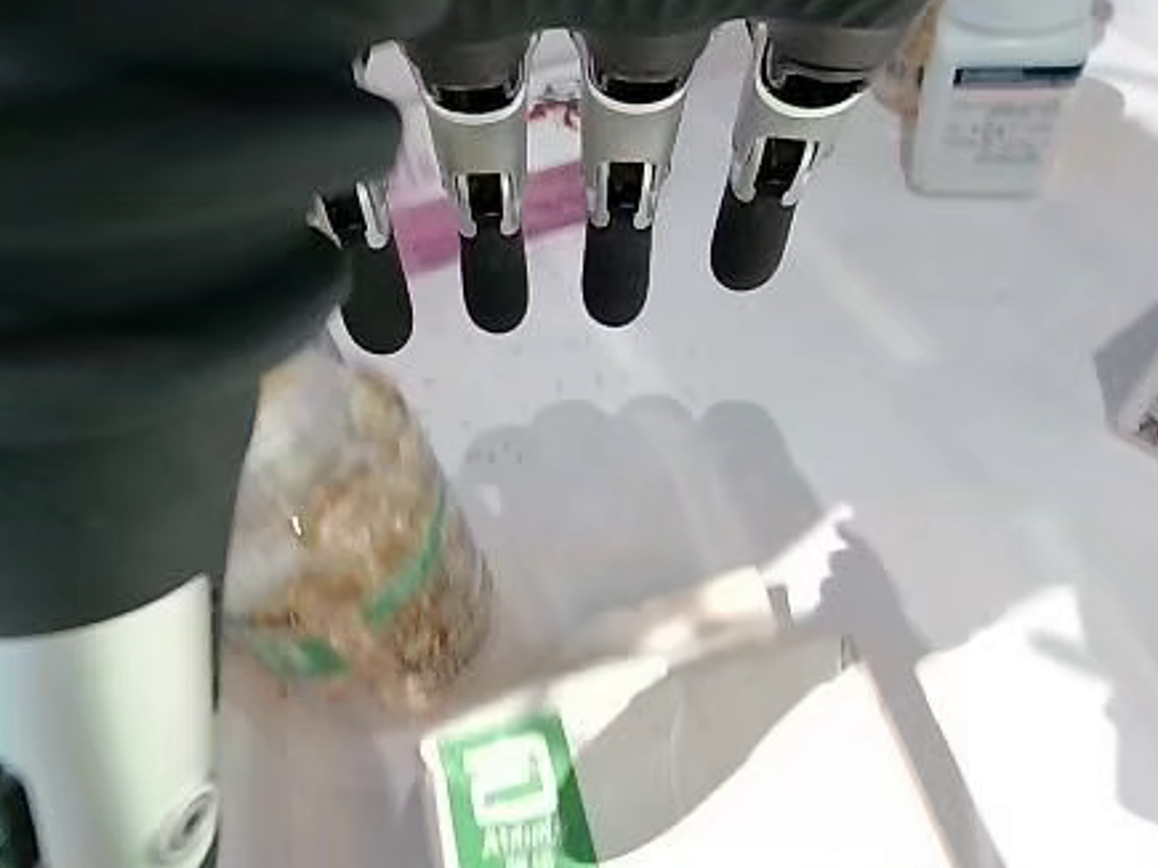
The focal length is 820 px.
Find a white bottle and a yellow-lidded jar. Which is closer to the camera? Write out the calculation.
White bottle: at (1010, 57), depth ≈ 23.3 cm
Yellow-lidded jar: at (360, 549), depth ≈ 15.6 cm
Comparison: 15.6 < 23.3
Closer to the camera: yellow-lidded jar
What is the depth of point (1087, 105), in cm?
27.8
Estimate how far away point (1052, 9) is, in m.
0.22
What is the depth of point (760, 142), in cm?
10.3
